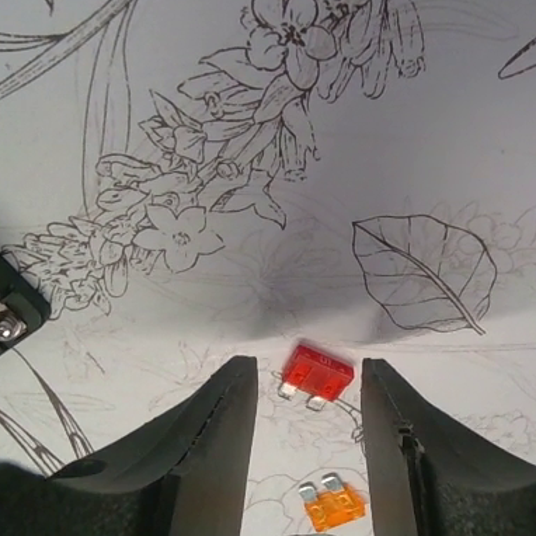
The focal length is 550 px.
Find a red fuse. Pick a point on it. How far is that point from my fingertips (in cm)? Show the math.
Where the fingertips would meet: at (296, 371), depth ≈ 14.9 cm
Red fuse: at (315, 372), depth ≈ 16.2 cm
Forward = object depth - fingertip depth = 16.2 - 14.9 = 1.3 cm
Right of the fingertips ≈ 0.5 cm
Down from the fingertips ≈ 0.2 cm
Distance = sqrt(forward^2 + right^2 + down^2) = sqrt(1.3^2 + 0.5^2 + 0.2^2) = 1.4 cm
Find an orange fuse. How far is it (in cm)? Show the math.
Location: (336, 505)
Edges: (306, 511), (355, 491)
Size in the image = sqrt((355 - 306)^2 + (511 - 491)^2) = 53 px
Physical size ≈ 1.9 cm
Depth = focal length * physical size / size in the image = 550 * 1.9 / 53 = 19.7 cm
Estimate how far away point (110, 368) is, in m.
0.165
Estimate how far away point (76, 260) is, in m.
0.149
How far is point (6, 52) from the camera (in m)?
0.125
